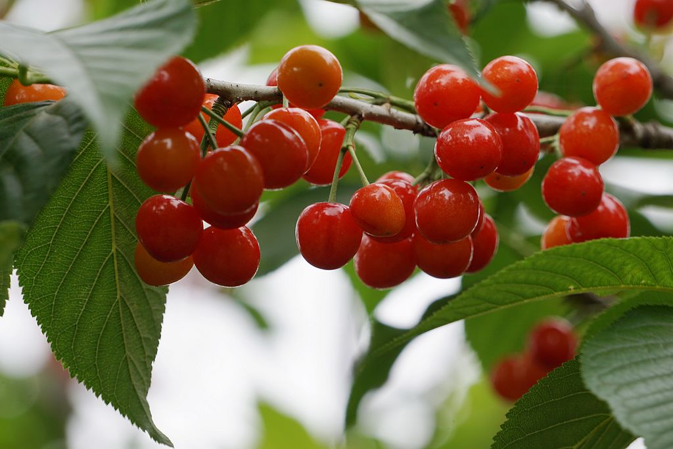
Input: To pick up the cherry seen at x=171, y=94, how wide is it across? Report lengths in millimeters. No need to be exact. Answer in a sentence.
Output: Side to side, the width of the cherry seen at x=171, y=94 is about 17 millimetres.
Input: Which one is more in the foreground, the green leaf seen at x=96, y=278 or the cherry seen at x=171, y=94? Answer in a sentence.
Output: Of the green leaf seen at x=96, y=278 and the cherry seen at x=171, y=94, nearest the camera position is the cherry.
